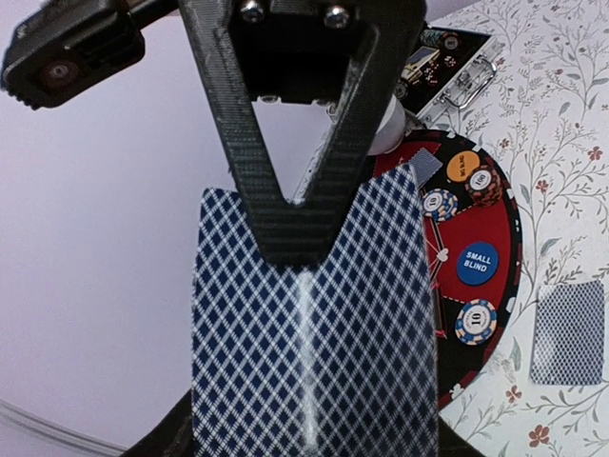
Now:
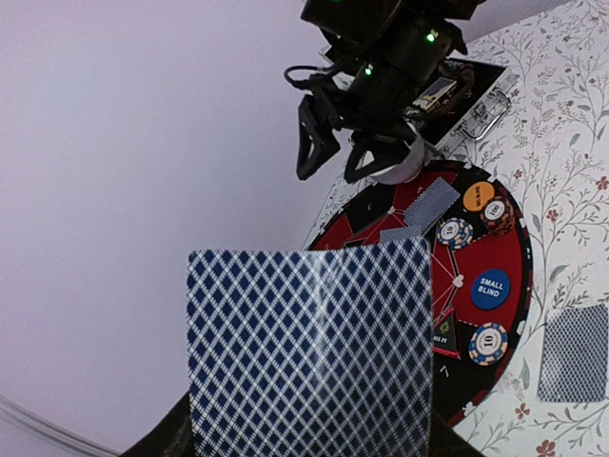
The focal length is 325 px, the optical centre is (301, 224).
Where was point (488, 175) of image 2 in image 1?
[473, 145]
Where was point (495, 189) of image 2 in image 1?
[480, 159]
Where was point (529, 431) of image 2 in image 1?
[521, 416]
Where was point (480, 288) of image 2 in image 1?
[466, 263]
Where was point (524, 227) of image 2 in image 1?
[512, 198]
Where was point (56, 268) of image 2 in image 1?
[29, 254]
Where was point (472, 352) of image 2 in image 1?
[459, 331]
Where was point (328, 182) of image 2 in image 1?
[308, 157]
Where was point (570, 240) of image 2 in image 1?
[561, 212]
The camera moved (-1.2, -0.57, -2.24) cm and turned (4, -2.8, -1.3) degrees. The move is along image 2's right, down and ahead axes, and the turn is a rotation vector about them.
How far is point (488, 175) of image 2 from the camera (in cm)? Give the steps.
Same point in image 1: (473, 145)
Lens distortion: too large to triangulate
Estimated depth ≈ 40.1 cm
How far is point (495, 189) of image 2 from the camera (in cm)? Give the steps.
Same point in image 1: (480, 159)
Lens distortion: too large to triangulate
Estimated depth ≈ 37.8 cm
